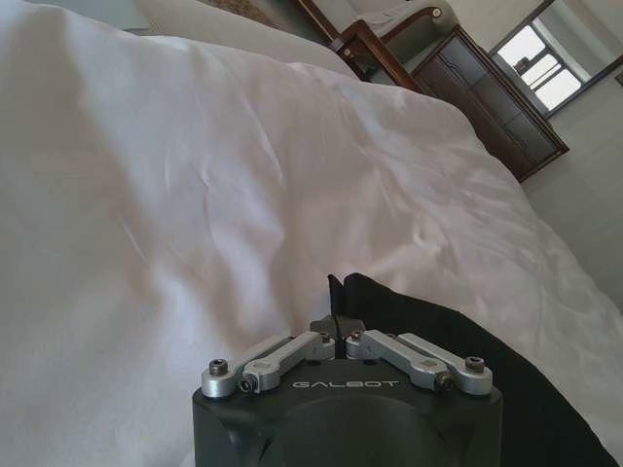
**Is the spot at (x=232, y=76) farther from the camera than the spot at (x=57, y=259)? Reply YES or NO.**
YES

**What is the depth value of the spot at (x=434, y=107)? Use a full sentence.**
The photo places the spot at (x=434, y=107) at a depth of 1.008m.

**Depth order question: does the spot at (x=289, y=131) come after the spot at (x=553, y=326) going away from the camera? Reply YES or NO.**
NO

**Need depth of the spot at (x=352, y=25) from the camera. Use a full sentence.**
The camera depth at the spot at (x=352, y=25) is 1.520m.

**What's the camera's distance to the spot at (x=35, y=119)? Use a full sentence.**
By my estimate, the spot at (x=35, y=119) is 0.155m from the camera.

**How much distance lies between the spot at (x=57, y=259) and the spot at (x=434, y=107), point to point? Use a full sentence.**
The direct distance between the spot at (x=57, y=259) and the spot at (x=434, y=107) works out to 1.020m.

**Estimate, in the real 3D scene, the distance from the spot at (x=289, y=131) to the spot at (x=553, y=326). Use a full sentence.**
The 3D distance between the spot at (x=289, y=131) and the spot at (x=553, y=326) comes to 0.486m.

